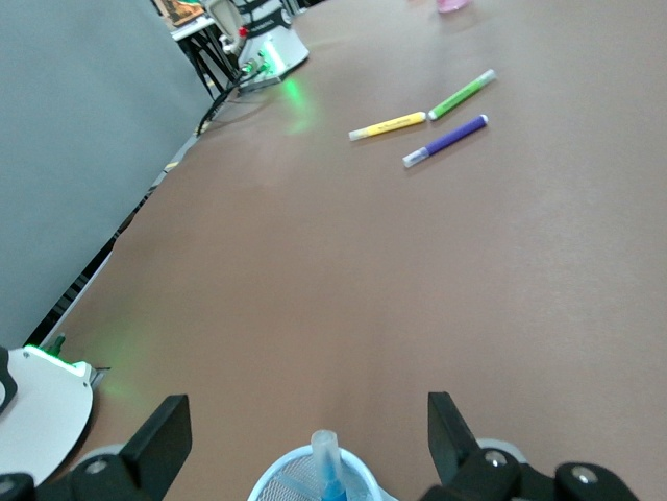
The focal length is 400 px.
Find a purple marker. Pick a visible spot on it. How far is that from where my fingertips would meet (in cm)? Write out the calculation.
Where the fingertips would meet: pixel (309, 399), depth ≈ 16.4 cm
Purple marker: pixel (475, 124), depth ≈ 56.9 cm
Ahead = object depth - fingertip depth = 56.9 - 16.4 = 40.5 cm
Right of the fingertips ≈ 20.9 cm
Down from the fingertips ≈ -24.0 cm
Straight-line distance = √(ahead² + right² + down²) = √(40.5² + 20.9² + (-24.0)²) = 51.5 cm
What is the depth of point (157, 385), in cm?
47.9
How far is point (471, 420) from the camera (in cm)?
31.2
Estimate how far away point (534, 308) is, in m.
0.355
